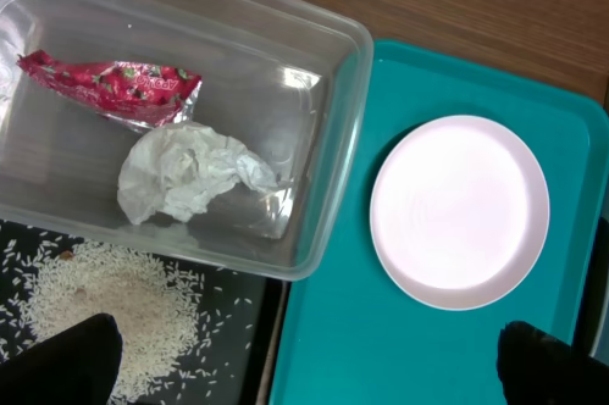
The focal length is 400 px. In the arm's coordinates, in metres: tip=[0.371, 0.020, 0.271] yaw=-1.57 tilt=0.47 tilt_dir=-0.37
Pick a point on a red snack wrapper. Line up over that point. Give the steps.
Red snack wrapper: pixel (140, 93)
Spot straight below the gripper: (256, 227)
Error right in the picture ≈ -0.097 m
Error up in the picture ≈ 0.114 m
Picture right, in the arm's axes = (cos(yaw), sin(yaw)) = (cos(-1.57), sin(-1.57)) = (0.001, -1.000)
Picture up, in the arm's axes = (-sin(yaw), cos(yaw)) = (1.000, 0.001)
Move = error right * picture right + error up * picture up = -0.097 * (0.001, -1.000) + 0.114 * (1.000, 0.001) = (0.114, 0.097) m
New position = tip + move = (0.371, 0.020) + (0.114, 0.097) = (0.485, 0.117) m
Length of the move = sqrt(0.114^2 + 0.097^2) = 0.150 m
Lined up before moving (within 0.02 m)? 0.150 >= 0.02, so no
